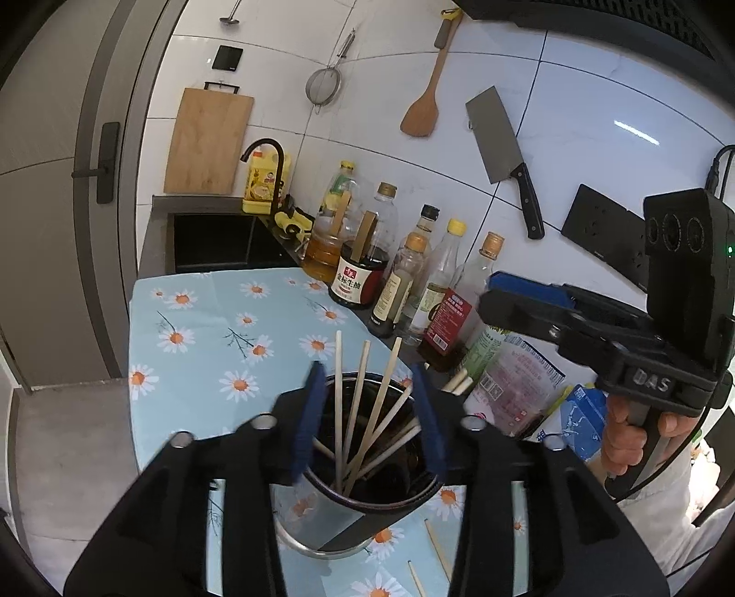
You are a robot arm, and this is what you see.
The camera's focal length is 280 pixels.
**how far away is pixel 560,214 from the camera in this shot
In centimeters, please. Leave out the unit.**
35.1

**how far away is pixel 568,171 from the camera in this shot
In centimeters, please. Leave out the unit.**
32.6

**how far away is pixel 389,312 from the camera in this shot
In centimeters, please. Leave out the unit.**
50.7

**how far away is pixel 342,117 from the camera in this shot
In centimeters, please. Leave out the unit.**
74.6

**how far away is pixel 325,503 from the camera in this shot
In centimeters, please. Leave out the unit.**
11.8

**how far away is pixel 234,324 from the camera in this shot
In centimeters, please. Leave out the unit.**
43.1

